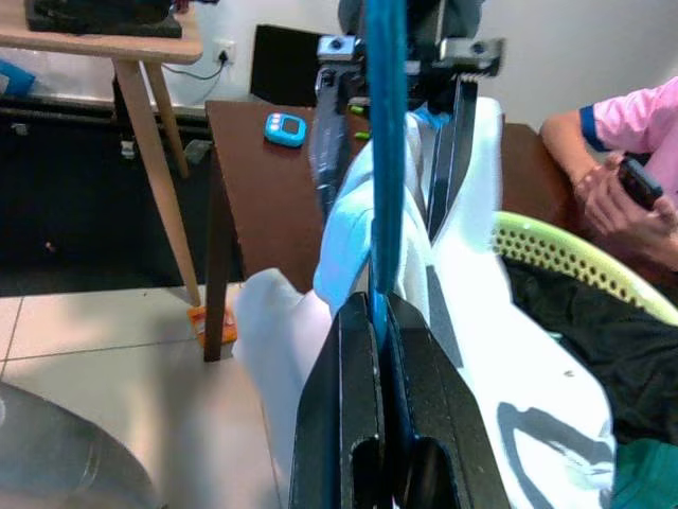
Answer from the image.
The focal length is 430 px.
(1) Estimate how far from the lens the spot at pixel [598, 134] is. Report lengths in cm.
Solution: about 81.2 centimetres
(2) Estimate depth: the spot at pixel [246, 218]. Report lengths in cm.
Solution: about 54.2 centimetres
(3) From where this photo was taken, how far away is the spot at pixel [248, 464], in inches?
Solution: about 35.1 inches
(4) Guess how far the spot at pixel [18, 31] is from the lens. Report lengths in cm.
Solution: about 69.9 centimetres
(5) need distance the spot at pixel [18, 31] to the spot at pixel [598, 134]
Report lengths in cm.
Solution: about 102.9 centimetres
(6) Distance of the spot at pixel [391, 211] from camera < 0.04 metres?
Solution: nope
